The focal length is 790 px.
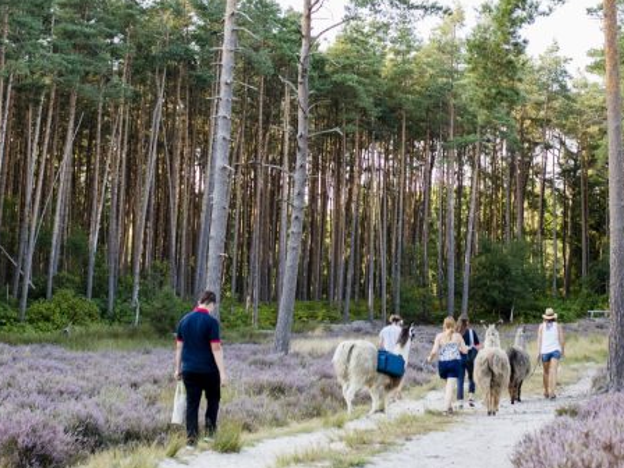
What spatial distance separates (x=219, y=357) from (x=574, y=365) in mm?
17351

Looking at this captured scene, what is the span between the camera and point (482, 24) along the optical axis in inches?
590

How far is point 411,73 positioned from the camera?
1655 inches

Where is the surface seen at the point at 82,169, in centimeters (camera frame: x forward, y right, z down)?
(5133, -1431, -415)

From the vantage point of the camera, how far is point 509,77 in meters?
15.1

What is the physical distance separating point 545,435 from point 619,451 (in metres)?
1.35

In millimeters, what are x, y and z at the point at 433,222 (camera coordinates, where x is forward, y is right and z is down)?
(58044, 9064, -886)

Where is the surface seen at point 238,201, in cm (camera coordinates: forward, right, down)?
(4244, -380, -177)

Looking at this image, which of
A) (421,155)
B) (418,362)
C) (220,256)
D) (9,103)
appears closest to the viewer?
(220,256)

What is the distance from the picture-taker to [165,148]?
41848 millimetres

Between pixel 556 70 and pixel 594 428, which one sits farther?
pixel 556 70

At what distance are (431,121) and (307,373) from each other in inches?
1218

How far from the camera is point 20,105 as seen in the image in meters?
41.2

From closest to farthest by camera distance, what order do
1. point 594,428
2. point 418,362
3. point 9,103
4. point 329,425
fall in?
1. point 594,428
2. point 329,425
3. point 418,362
4. point 9,103

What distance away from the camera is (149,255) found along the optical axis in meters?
40.1

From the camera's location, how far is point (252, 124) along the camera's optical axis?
153 feet

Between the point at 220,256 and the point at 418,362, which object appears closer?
the point at 220,256

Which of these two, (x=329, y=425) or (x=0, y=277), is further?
(x=0, y=277)

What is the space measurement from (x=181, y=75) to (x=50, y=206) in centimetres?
1240

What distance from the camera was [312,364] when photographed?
59.3 feet

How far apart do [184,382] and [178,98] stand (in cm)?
3080

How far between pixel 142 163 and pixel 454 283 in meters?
19.5

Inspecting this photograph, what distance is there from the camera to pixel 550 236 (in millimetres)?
62621
